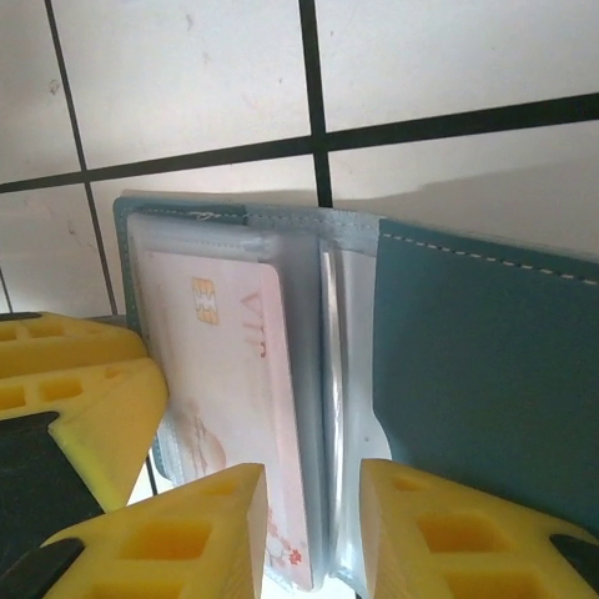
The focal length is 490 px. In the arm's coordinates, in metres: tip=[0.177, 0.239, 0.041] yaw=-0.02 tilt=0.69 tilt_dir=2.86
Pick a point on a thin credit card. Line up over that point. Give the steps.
Thin credit card: at (215, 308)
Spot straight below the gripper: (380, 430)
Error right in the picture ≈ -0.039 m
Error up in the picture ≈ 0.025 m
Picture right, in the arm's axes = (cos(yaw), sin(yaw)) = (cos(-0.02), sin(-0.02)) = (1.000, -0.020)
Picture up, in the arm's axes = (-sin(yaw), cos(yaw)) = (0.020, 1.000)
Move = error right × picture right + error up × picture up = -0.039 × (1.000, -0.020) + 0.025 × (0.020, 1.000) = (-0.038, 0.026) m
New position = tip + move = (0.177, 0.239) + (-0.038, 0.026) = (0.139, 0.265) m
Distance to move = √((-0.038)² + 0.026²) = 0.046 m
Lined up before the move (within 0.02 m)? 0.046 ≥ 0.02, so no
